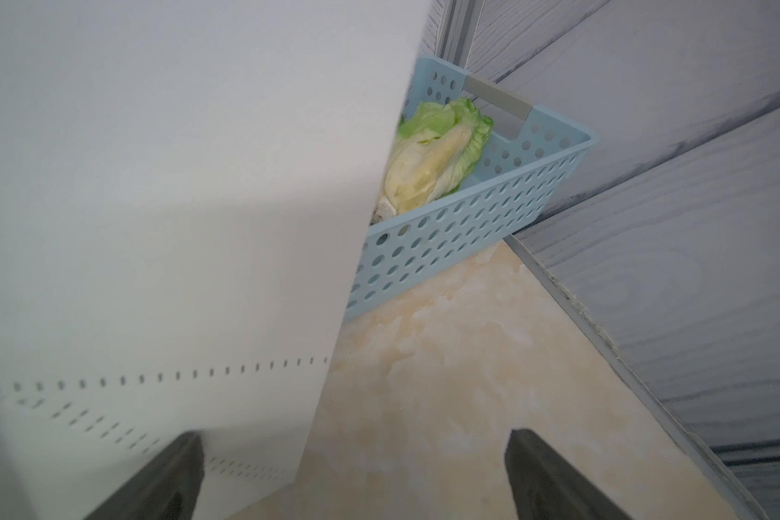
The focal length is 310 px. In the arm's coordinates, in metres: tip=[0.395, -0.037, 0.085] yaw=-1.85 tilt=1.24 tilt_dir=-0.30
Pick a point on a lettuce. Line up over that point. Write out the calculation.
Lettuce: pixel (433, 157)
Going straight down, the gripper lands at: (339, 493)
Error right in the picture ≈ 0.057 m
Error up in the picture ≈ 0.172 m
Picture right, in the arm's axes = (cos(yaw), sin(yaw)) = (cos(-1.85), sin(-1.85)) = (-0.276, -0.961)
Picture up, in the arm's axes = (-sin(yaw), cos(yaw)) = (0.961, -0.276)
Move = error right × picture right + error up × picture up = 0.057 × (-0.276, -0.961) + 0.172 × (0.961, -0.276) = (0.150, -0.102) m
New position = tip + move = (0.395, -0.037) + (0.150, -0.102) = (0.545, -0.139) m
Length of the move = √(0.150² + (-0.102)²) = 0.181 m
Lined up before the move (within 0.02 m)? 0.181 ≥ 0.02, so no
